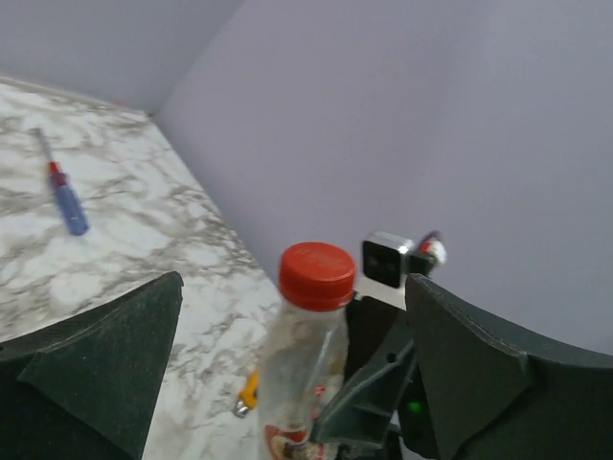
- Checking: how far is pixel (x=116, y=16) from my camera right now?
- 639 mm
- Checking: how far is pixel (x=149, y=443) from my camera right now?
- 393 mm
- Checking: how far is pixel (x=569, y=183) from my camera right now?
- 613 mm
